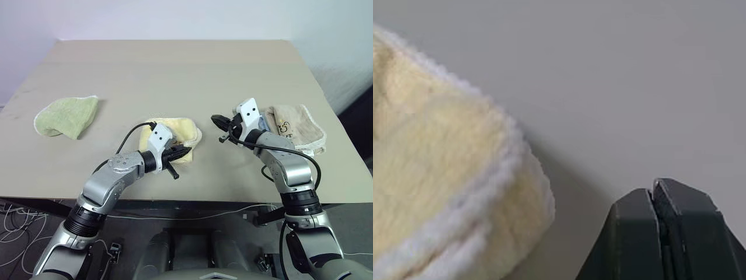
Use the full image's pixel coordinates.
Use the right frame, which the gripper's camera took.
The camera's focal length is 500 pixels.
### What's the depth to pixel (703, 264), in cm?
6.5 centimetres

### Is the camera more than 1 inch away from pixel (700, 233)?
Yes

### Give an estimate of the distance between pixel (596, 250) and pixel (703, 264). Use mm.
16 millimetres

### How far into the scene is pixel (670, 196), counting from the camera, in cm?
8.1 centimetres

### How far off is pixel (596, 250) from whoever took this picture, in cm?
7.4 centimetres

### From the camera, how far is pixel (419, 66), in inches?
6.6 inches

